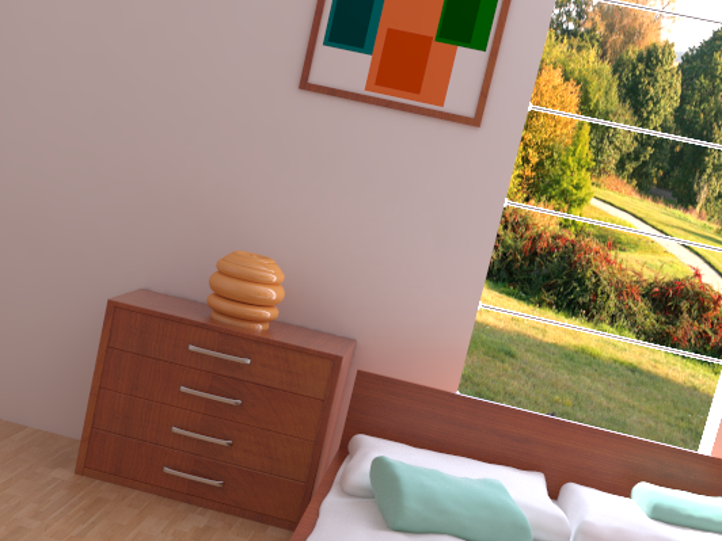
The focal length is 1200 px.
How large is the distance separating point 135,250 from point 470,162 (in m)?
1.24

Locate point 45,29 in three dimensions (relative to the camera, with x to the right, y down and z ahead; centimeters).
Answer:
(-114, -87, 435)

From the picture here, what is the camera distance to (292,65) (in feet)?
14.0

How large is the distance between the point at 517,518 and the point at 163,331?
4.46ft

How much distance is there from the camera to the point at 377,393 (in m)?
4.07

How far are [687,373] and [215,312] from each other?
10.1 feet

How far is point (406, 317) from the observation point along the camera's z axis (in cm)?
430

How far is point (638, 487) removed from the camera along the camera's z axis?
384 centimetres

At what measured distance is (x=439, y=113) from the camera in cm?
422

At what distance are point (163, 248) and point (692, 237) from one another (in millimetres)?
3025

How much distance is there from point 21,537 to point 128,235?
4.49 ft

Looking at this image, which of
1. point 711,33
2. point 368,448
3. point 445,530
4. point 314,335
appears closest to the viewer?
point 445,530

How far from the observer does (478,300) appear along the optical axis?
4268 mm

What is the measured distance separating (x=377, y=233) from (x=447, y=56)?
0.65 m

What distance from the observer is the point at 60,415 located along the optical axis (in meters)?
4.45

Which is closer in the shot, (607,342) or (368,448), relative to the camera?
(368,448)

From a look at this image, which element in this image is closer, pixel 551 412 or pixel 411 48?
pixel 411 48

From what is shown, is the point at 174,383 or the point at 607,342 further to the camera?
the point at 607,342

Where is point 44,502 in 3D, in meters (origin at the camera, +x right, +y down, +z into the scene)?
(-0.99, 0.73, 3.68)

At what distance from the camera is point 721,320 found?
6.22m

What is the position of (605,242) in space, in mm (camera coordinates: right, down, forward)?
(1243, -139, 6279)

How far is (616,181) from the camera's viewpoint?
625 cm

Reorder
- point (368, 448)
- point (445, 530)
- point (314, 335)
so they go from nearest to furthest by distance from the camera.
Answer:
point (445, 530) → point (368, 448) → point (314, 335)
